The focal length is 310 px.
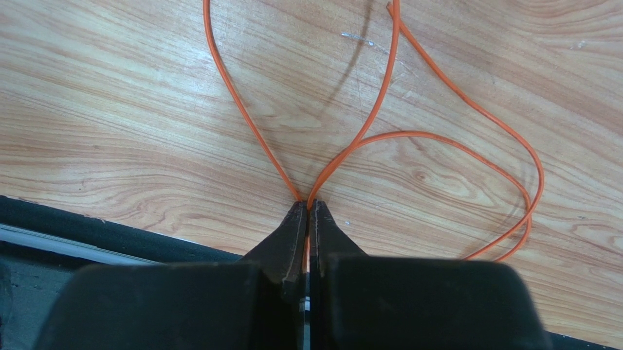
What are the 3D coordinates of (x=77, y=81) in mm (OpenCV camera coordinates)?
(-90, -36, 121)

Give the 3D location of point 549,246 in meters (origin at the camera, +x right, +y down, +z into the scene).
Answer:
(0.130, 0.039, 0.167)

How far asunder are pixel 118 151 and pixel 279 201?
0.074 metres

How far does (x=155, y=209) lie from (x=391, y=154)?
0.374 feet

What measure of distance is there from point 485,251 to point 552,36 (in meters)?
0.106

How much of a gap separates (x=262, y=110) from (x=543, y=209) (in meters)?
0.146

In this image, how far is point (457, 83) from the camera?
0.409 ft

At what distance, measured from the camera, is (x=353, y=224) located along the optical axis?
6.19 inches

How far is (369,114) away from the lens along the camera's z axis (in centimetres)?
13.0

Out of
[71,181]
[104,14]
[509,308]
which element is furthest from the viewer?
[71,181]

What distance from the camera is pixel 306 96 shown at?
0.126 meters

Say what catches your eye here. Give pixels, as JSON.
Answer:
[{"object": "orange cable", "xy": [431, 133]}]

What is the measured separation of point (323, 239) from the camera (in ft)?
0.314

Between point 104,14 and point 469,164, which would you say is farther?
point 469,164

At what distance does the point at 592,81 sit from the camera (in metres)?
0.125

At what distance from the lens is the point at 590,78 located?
125mm

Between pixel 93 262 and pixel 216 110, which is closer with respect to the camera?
pixel 216 110

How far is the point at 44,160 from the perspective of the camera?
13.7cm
